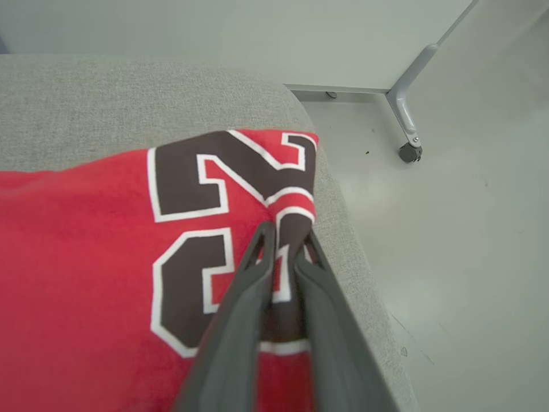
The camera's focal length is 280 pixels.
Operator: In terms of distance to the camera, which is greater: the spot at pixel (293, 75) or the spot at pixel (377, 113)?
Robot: the spot at pixel (377, 113)
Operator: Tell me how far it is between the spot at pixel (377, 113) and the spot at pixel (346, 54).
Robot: 21.3 centimeters
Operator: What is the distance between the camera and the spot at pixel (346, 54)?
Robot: 68.7 centimeters
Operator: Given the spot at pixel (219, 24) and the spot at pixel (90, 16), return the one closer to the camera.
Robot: the spot at pixel (90, 16)
